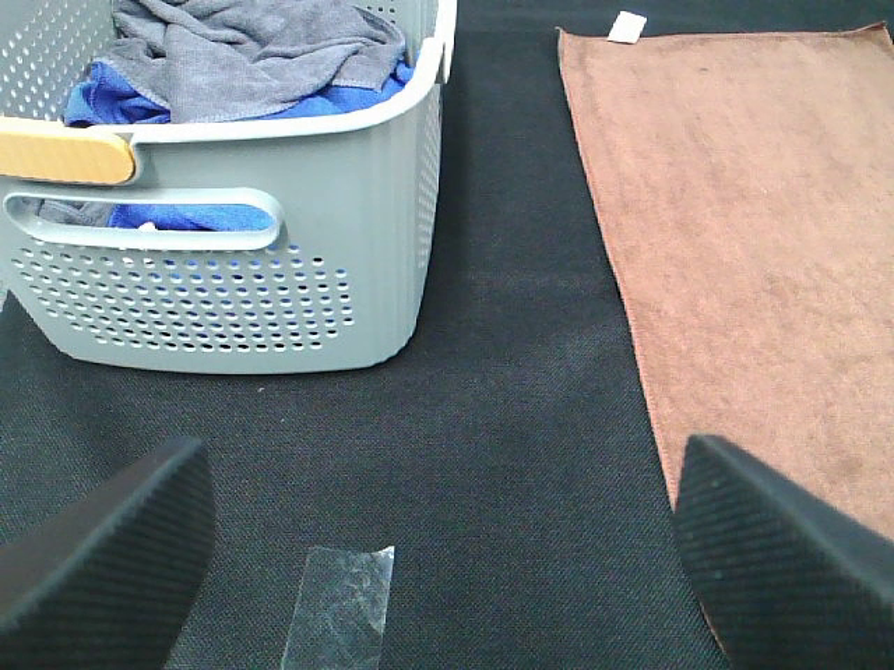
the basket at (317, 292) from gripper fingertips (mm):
250
